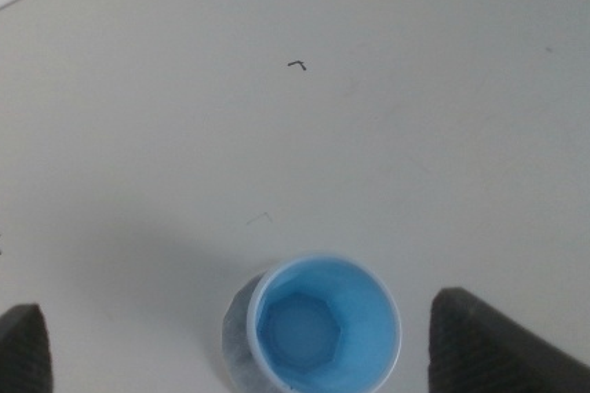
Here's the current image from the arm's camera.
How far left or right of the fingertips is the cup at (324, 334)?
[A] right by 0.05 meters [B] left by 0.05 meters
A
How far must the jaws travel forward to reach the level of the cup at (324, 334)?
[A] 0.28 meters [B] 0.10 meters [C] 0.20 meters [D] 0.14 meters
C
